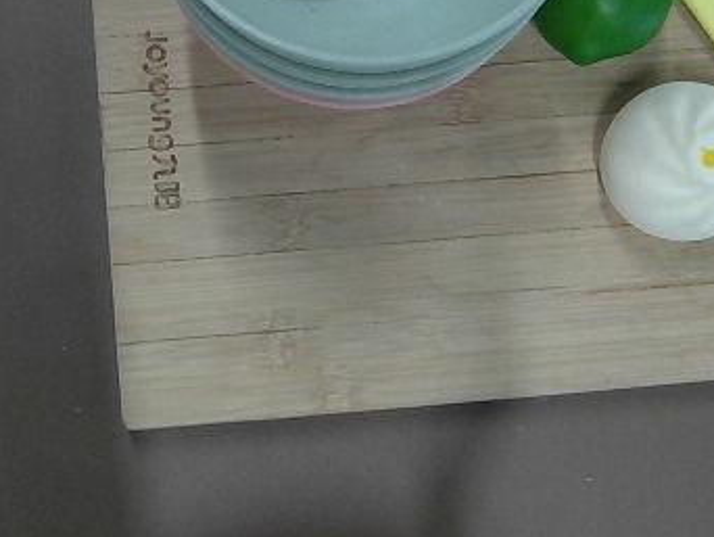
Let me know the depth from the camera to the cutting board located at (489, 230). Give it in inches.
15.0 inches
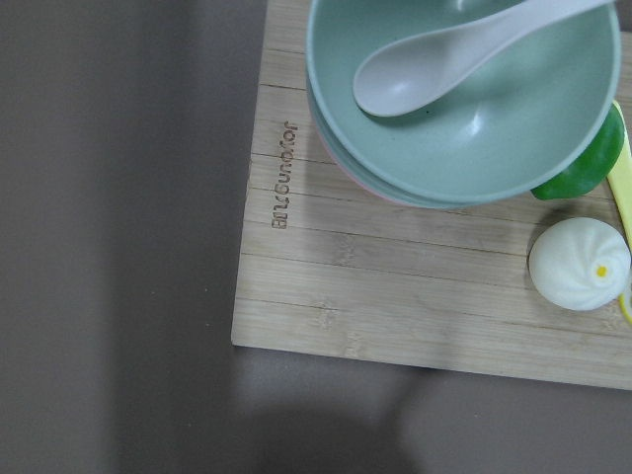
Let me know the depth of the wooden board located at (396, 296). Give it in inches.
12.2 inches
